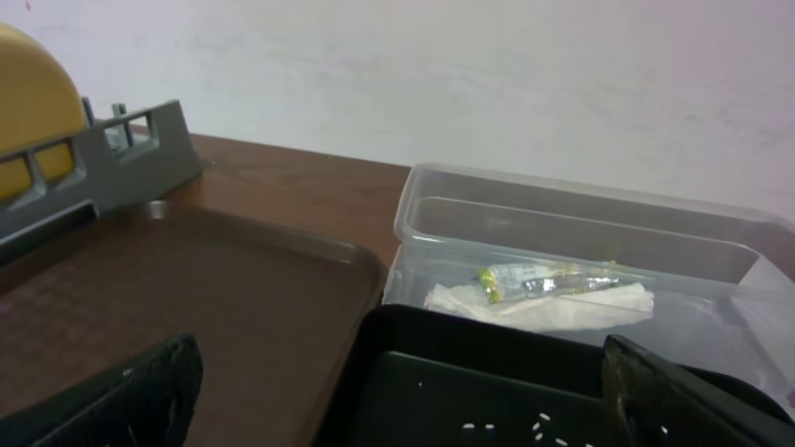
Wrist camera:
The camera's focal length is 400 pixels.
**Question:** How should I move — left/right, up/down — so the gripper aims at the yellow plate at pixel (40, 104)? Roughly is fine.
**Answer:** left by 30 centimetres and up by 2 centimetres

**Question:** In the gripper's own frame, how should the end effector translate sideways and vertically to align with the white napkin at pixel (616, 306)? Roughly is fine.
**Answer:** right by 19 centimetres and down by 13 centimetres

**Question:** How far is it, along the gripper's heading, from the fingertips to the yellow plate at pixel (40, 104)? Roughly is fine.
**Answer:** 27 centimetres

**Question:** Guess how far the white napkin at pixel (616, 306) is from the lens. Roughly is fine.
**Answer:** 34 centimetres

